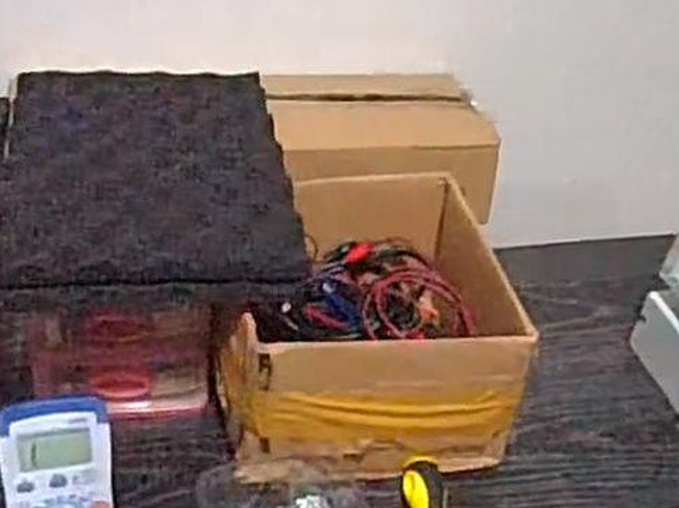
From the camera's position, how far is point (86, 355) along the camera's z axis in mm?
682

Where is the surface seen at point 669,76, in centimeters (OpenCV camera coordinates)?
(52.1, -28.3, 151.7)

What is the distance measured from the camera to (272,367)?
0.600 meters

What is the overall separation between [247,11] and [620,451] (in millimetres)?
979

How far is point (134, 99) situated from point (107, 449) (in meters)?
0.295

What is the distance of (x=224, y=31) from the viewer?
147.1 centimetres

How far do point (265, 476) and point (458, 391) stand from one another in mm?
154

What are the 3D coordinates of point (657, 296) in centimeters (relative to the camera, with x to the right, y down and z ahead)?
(26.2, 3.4, 80.1)

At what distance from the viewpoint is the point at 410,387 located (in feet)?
2.070

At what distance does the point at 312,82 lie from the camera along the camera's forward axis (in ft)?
3.816

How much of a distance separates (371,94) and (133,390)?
0.583m

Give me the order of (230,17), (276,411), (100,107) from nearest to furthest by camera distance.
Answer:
(276,411)
(100,107)
(230,17)

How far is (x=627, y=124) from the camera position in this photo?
1.547 m

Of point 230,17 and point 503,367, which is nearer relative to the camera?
point 503,367

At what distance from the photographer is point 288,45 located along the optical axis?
1549 mm

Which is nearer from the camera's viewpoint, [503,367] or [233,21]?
[503,367]

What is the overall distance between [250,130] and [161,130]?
0.067 m

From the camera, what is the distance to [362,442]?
65.9 cm

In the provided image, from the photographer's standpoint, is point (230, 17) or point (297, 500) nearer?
point (297, 500)

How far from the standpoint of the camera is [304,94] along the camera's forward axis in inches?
45.51

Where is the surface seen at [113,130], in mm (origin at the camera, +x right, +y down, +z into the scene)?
(-171, -94, 691)

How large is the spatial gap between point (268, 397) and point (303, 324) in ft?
0.496

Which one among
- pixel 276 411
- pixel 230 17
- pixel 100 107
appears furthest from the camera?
pixel 230 17
